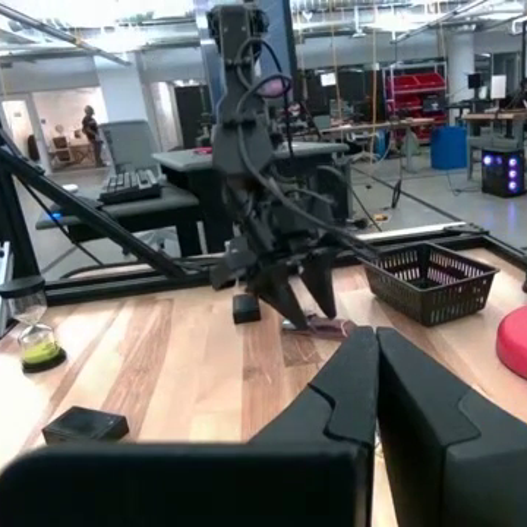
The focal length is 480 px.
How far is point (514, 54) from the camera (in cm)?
457.5
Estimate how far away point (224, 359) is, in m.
0.52
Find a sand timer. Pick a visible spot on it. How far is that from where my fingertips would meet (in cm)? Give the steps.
Where the fingertips would meet: pixel (378, 350), depth ≈ 10.9 cm
Sand timer: pixel (22, 292), depth ≈ 50.4 cm
Ahead = object depth - fingertip depth = 50.4 - 10.9 = 39.5 cm
Right of the fingertips ≈ -34.0 cm
Down from the fingertips ≈ 0.6 cm
Total distance = √(ahead² + right² + down²) = √(39.5² + (-34.0)² + 0.6²) = 52.1 cm
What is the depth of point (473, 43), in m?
4.58
